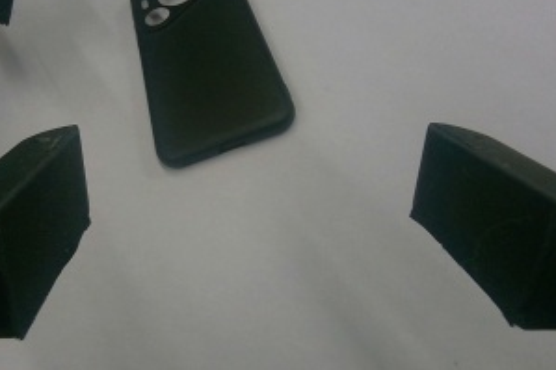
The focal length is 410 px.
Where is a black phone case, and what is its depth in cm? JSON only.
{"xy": [218, 97], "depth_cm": 22.3}
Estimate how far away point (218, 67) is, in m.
0.234
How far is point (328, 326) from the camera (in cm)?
16.1
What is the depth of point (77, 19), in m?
0.313
